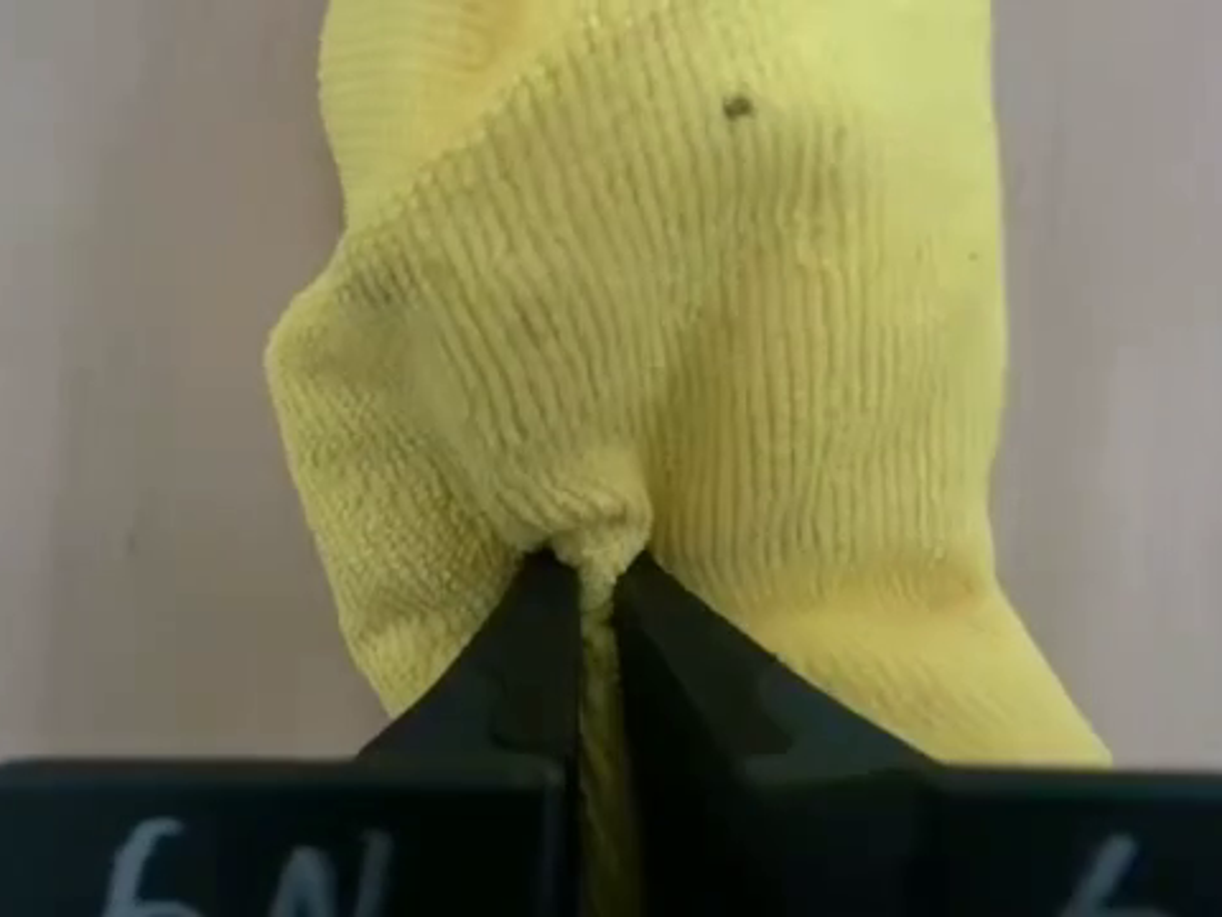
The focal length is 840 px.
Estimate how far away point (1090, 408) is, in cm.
12.6
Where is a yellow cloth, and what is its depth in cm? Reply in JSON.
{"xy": [640, 340], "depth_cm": 9.9}
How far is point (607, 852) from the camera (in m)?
0.084
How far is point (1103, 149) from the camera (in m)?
0.127
